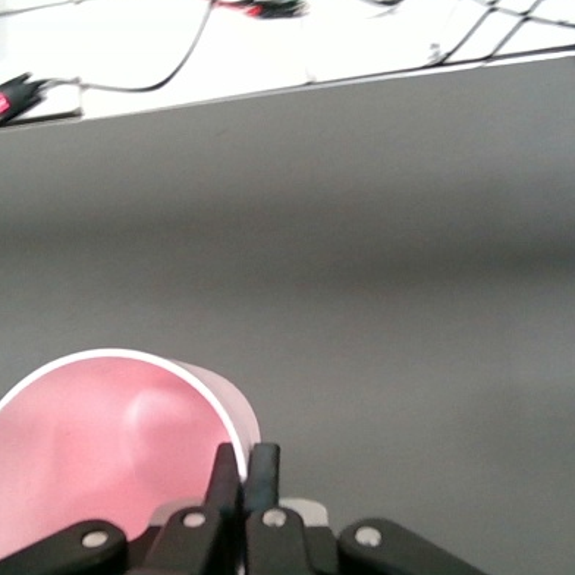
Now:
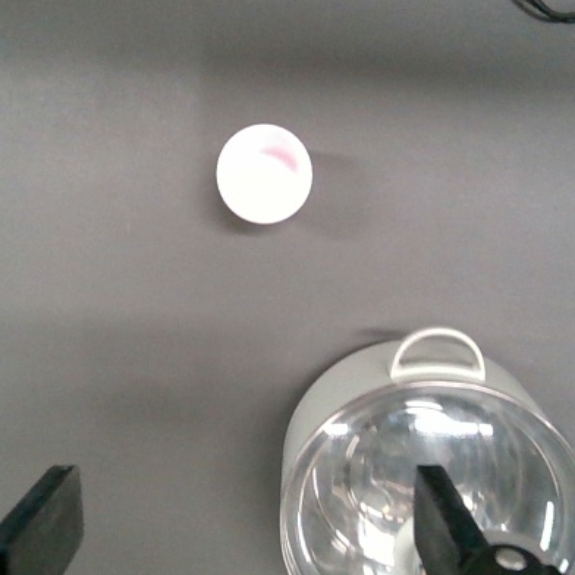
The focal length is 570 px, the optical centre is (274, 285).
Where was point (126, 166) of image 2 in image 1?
[440, 379]
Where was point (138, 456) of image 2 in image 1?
out of view
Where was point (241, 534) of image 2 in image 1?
out of view
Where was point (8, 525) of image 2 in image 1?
on the gripper
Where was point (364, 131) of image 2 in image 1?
out of view
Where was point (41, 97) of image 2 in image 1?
[339, 321]
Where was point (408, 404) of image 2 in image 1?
out of view
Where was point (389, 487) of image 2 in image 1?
out of view
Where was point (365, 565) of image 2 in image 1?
out of view
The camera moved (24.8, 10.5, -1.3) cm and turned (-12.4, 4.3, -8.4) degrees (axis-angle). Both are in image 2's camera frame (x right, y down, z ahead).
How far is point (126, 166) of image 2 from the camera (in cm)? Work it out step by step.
Match in image 1: (440, 379)
Lens distortion: small
With the camera's turn undone = (440, 379) rotated by (12.4, -4.3, 8.4) degrees = (386, 274)
Shift in x = 386 - 126 = 260 px
Pixels from centre = 386 - 274 = 112 px
Depth = (focal length * move right - pixels from centre * move ahead) / shift = (570 * 24.8 - 112 * (-1.3)) / 260 = (14136 - (-145.6)) / 260 = 14281.6 / 260 = 54.9 cm
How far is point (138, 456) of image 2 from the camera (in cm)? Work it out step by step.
Match in image 1: out of view, so can't triangulate
Depth: about 59.0 cm
